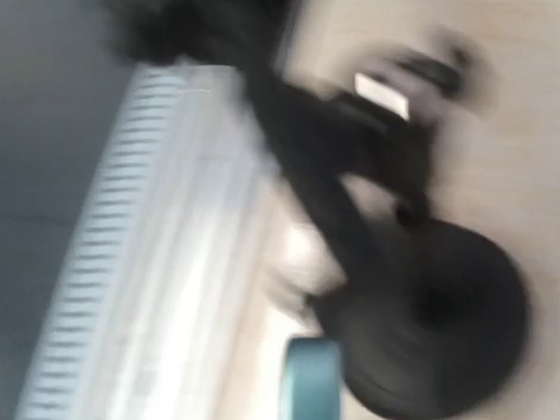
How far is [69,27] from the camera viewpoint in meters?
0.564

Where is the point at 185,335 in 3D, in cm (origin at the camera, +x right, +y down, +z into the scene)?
(-6.1, 8.1, 38.4)

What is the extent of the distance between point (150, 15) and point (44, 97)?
1.422ft

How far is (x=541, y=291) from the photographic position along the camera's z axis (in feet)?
1.102

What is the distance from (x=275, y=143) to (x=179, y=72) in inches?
15.18

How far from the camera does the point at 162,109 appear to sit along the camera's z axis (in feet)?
1.565

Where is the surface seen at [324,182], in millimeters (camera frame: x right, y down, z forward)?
(10, -6, 130)

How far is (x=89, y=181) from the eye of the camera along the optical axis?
1.523 feet

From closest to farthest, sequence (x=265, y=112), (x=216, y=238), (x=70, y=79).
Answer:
1. (x=265, y=112)
2. (x=216, y=238)
3. (x=70, y=79)

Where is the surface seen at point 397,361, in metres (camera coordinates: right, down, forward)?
(0.063, 0.082, 0.317)

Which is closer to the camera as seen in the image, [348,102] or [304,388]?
[304,388]

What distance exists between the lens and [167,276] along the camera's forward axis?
406 millimetres

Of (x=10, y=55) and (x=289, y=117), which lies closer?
(x=289, y=117)

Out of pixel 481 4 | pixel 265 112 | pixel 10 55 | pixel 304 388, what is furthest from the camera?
pixel 10 55

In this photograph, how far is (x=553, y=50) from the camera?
40.6 cm

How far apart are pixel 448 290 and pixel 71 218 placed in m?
0.285

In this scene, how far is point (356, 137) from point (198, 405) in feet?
0.902

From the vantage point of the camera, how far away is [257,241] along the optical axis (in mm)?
401

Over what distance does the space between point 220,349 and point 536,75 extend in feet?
0.941

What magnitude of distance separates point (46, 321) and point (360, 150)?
351 mm

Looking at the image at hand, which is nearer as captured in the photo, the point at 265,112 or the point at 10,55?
the point at 265,112

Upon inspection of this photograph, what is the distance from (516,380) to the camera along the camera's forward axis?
1.033 ft

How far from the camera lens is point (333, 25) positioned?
47.1cm
